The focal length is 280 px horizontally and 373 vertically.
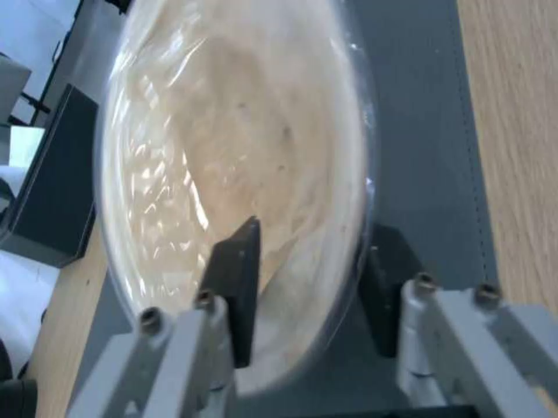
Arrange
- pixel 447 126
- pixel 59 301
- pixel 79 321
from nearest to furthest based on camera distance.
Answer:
pixel 447 126 < pixel 79 321 < pixel 59 301

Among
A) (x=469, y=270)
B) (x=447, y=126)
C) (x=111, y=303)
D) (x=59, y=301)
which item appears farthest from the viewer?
(x=59, y=301)

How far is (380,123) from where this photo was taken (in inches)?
6.00

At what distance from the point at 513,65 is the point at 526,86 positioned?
10mm

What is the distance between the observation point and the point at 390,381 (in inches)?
4.54

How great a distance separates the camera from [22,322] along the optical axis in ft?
1.471

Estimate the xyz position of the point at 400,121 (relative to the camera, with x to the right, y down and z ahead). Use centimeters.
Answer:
(6.3, -3.5, 14.4)

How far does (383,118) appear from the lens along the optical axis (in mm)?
152

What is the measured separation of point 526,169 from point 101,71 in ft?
10.153

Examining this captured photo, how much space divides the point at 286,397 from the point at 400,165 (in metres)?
0.105

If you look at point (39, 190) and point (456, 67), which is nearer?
point (456, 67)

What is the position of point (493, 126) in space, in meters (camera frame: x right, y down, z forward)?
(0.089, -0.027, 0.116)

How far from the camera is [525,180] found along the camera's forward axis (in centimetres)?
10.4

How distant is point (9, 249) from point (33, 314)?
9.9 centimetres

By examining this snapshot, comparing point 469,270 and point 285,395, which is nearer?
point 469,270

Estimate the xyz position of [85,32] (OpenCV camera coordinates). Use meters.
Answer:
(-1.673, -1.163, 2.403)

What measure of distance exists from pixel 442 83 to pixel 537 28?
3.5 centimetres

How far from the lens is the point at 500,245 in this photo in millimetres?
103

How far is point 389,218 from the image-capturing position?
5.27 inches

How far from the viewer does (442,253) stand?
0.115 m

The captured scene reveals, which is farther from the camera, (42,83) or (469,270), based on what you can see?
(42,83)

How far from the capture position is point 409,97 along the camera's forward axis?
0.145 meters

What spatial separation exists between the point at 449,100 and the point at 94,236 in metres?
0.465
